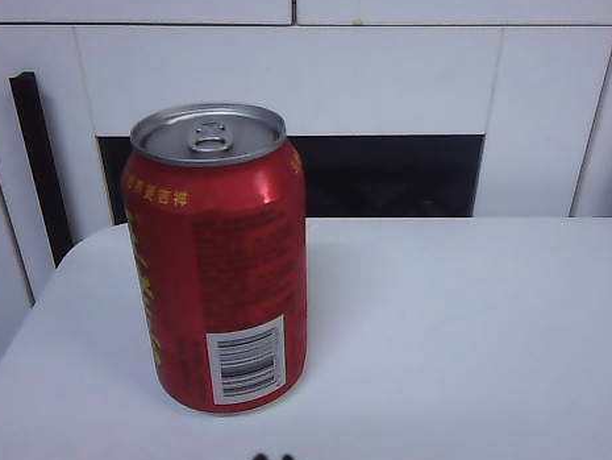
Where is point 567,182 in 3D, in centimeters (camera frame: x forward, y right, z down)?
(42.6, 18.8, -3.4)

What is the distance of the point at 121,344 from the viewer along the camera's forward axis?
29.1 centimetres

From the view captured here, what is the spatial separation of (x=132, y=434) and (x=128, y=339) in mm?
59

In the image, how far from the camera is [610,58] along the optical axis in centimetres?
38.0

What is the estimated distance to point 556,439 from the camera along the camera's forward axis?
0.799ft

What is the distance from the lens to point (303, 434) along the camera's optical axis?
24.6 cm

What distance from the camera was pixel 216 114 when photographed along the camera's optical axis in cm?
22.5

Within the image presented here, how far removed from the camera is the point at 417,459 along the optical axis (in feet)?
0.773

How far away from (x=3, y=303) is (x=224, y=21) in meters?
0.274

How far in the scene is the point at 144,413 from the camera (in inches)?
10.08

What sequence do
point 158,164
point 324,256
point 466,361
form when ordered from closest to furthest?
point 158,164
point 466,361
point 324,256

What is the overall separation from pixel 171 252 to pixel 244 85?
0.665 feet

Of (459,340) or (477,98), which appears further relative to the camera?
(477,98)

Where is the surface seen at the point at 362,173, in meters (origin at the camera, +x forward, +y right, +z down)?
(0.418, 0.040, -0.040)

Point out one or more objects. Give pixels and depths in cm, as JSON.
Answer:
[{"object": "can", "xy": [216, 260], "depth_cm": 20.5}]

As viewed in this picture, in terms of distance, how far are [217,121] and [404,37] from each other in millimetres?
194

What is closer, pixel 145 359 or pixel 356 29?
pixel 145 359

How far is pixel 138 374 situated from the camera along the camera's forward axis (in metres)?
0.274
